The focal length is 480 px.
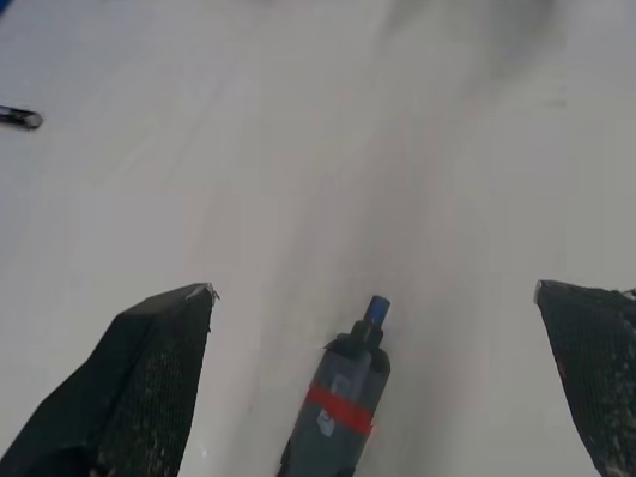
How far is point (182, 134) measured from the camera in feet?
1.10

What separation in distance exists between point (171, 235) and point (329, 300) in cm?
11.2

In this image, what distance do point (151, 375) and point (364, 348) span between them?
15.9 cm

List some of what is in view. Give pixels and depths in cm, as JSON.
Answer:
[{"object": "screwdriver", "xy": [333, 440], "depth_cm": 20.3}]

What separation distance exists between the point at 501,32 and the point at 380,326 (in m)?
0.22

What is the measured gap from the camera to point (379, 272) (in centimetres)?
26.2

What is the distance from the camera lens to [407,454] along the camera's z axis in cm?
22.3

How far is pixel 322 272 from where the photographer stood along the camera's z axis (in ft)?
0.88

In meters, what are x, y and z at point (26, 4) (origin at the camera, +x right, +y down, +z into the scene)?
(-0.264, -0.213, 0.441)

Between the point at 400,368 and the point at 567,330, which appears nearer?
the point at 567,330

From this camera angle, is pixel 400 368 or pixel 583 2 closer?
pixel 400 368

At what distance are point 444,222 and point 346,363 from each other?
0.340ft

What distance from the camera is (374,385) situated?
8.39 inches

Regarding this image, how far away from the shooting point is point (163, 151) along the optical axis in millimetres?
332

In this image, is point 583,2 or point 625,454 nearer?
point 625,454

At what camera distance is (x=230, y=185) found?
30.7 cm

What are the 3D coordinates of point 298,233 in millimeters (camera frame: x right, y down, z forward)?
(-11, -3, 283)

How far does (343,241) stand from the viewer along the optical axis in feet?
0.90
